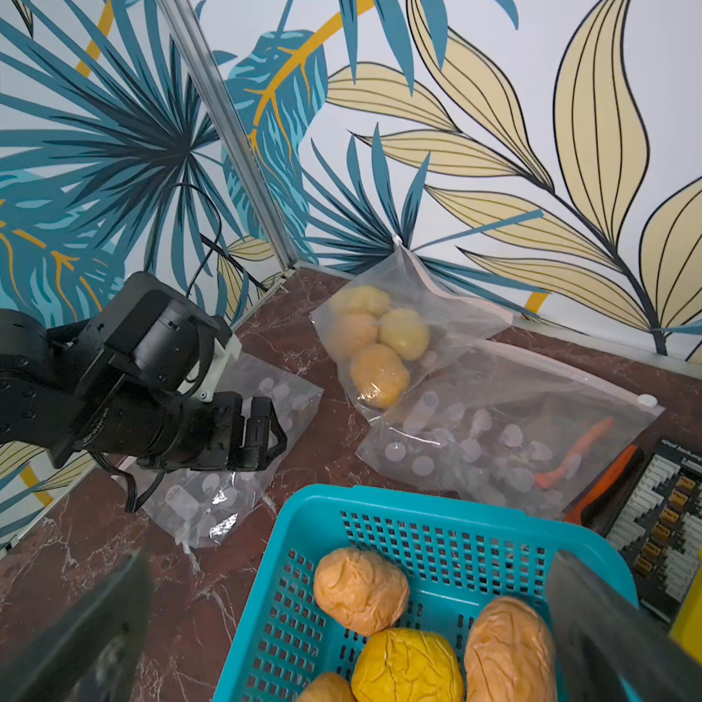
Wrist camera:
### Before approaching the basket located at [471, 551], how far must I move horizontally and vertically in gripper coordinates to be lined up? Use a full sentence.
The alignment correction needed for the basket located at [471, 551] in the end effector's frame is 99 millimetres right and 195 millimetres down.

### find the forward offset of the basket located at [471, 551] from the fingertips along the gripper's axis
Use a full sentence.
Moving straight along its axis, the tool tip reaches the level of the basket located at [471, 551] after 155 millimetres.

